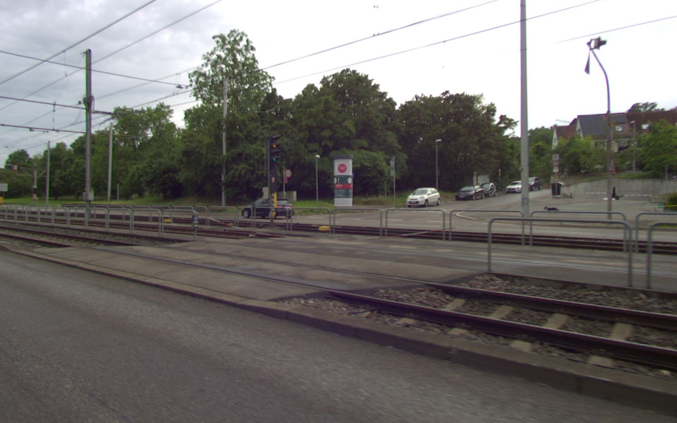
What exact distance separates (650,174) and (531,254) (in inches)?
2273

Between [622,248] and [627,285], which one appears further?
[622,248]

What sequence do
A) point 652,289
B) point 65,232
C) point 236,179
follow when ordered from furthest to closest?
point 236,179 → point 65,232 → point 652,289

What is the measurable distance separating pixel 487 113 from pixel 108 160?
187ft

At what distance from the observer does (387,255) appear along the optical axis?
10.1 m

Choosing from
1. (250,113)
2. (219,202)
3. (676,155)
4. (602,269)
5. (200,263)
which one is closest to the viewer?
(602,269)

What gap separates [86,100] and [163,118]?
4414 centimetres

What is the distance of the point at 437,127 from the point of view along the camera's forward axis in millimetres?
54570

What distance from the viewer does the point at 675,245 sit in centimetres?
1240

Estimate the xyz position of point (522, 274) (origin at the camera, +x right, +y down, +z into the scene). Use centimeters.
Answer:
(304, 102, 758)

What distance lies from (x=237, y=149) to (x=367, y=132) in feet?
65.0

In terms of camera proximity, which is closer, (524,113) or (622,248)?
(622,248)

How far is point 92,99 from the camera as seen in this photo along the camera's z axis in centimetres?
2866

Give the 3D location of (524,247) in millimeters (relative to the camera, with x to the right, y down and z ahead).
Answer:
(5136, 946, 12671)

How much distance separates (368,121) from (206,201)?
19.0 metres

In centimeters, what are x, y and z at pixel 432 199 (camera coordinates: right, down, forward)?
(782, -100, 3761)

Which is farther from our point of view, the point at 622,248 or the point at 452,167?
the point at 452,167

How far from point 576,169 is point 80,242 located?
69.8 metres

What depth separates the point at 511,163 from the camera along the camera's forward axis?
2484 inches

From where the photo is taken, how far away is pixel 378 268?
331 inches

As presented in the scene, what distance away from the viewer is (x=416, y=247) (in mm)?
12111

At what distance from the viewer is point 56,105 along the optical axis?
1072 inches

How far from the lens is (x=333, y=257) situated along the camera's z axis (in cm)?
995
